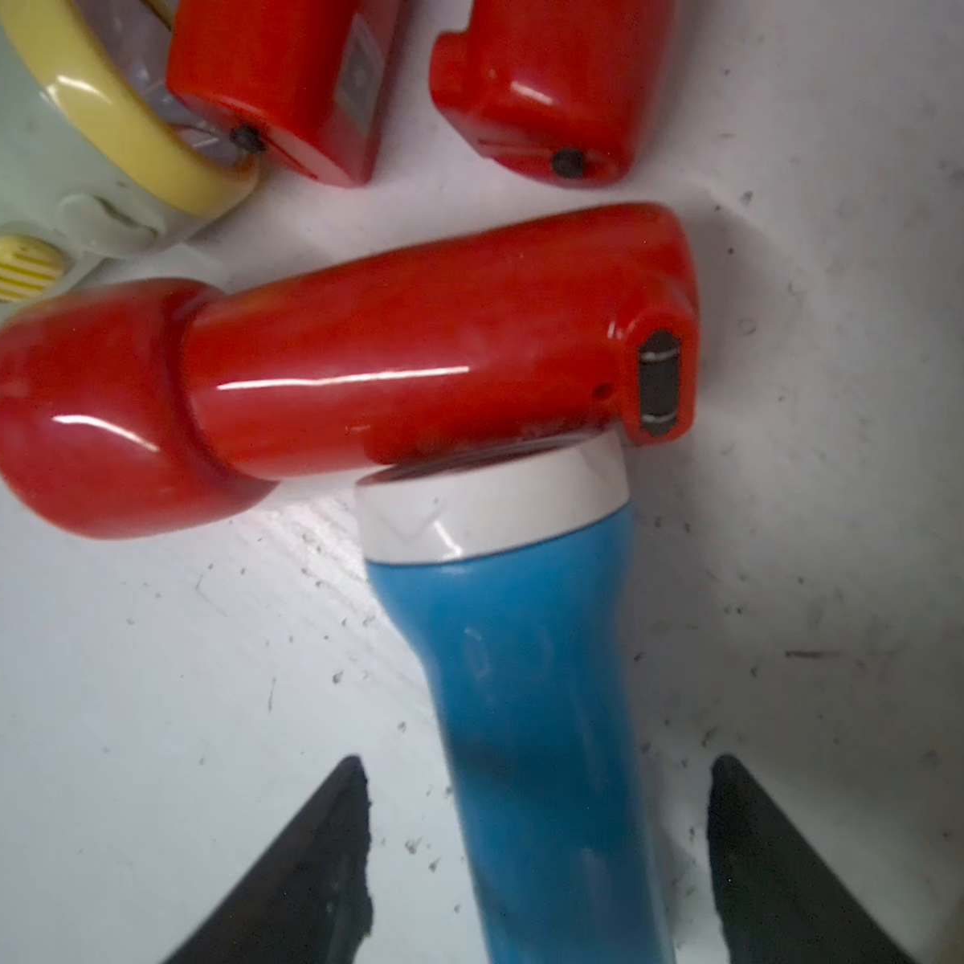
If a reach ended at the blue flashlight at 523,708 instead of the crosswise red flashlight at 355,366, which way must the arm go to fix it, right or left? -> left
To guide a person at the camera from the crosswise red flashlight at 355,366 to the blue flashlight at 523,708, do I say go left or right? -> right
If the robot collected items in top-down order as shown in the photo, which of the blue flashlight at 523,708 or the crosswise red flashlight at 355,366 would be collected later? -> the blue flashlight
